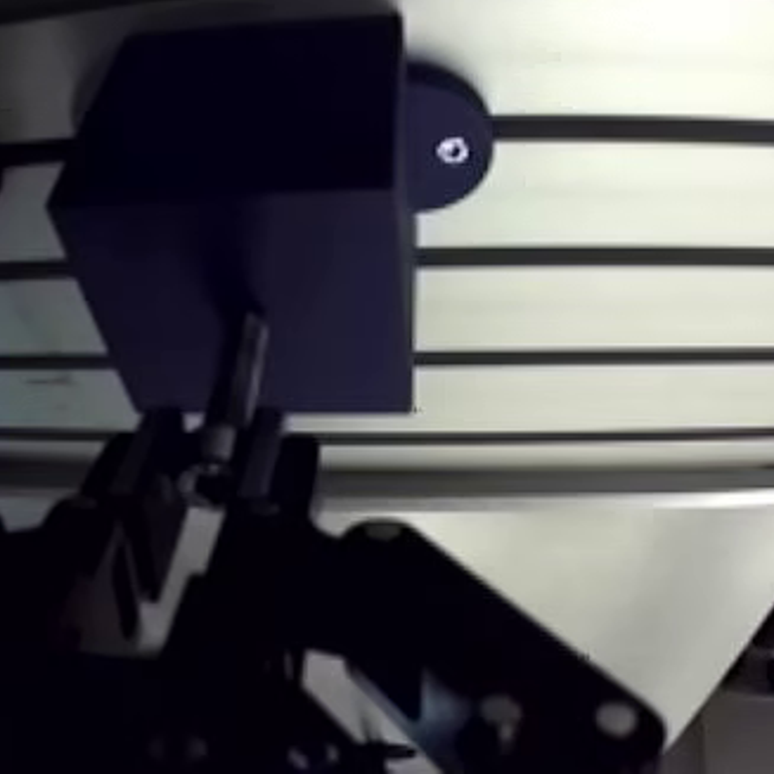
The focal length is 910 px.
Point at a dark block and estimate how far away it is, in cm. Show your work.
Position in the image: (230, 209)
Edges: (50, 214), (410, 214)
Size in the image = 410 − 50 = 360 px
Actual size ≈ 7.6 cm
Distance = focal length × actual size / size in the image = 910 × 7.6 / 360 = 19.2 cm
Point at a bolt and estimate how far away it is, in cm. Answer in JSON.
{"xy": [450, 147], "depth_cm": 23.8}
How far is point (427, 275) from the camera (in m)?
0.292
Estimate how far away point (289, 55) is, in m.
0.212
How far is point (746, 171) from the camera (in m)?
0.250
